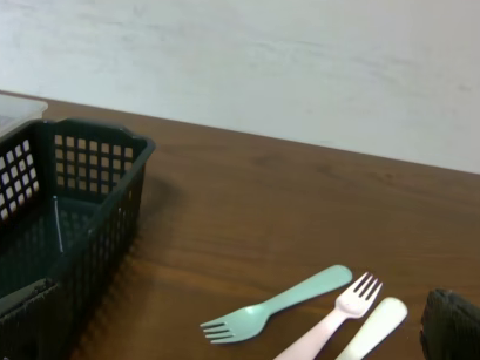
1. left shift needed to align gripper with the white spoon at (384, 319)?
No
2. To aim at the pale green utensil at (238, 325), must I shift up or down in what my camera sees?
It's down.
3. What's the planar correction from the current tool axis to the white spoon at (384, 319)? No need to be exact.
You'd move 5 inches right and 7 inches down.
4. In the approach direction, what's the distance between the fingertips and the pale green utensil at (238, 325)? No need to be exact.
It's 6 inches.
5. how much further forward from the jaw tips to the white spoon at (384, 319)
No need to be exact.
Still 7 inches.
